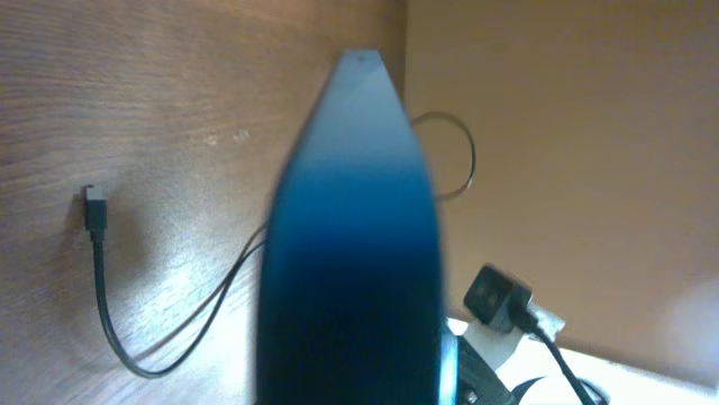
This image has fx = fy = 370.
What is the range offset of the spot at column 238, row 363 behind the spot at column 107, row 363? My estimate is 5.6 inches.
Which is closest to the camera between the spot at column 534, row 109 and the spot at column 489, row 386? It looks like the spot at column 489, row 386 is nearer.
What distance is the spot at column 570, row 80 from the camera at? I'd estimate 30.0 inches.
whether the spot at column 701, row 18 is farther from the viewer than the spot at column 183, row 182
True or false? true
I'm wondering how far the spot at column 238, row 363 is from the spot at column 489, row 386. ~10.5 inches
